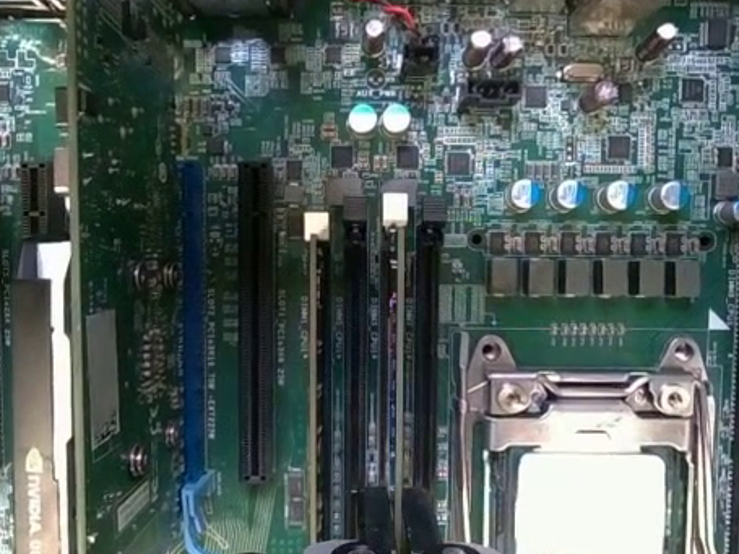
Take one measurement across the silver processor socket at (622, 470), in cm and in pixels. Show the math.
True size ≈ 7.3 cm
Opposite edges: (460, 469), (714, 472)
Apparent size = √((714 − 460)² + (472 − 469)²) = 254 px
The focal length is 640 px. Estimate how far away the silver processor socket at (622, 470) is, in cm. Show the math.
Depth = focal length × true size ÷ apparent size = 640 × 7.3 ÷ 254 = 18.4 cm
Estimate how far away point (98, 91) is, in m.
0.122
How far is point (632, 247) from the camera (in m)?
0.183
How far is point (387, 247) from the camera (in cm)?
17.7
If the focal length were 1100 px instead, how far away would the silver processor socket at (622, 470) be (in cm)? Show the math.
Depth = focal length × true size ÷ apparent size = 1100 × 7.3 ÷ 254 = 31.6 cm
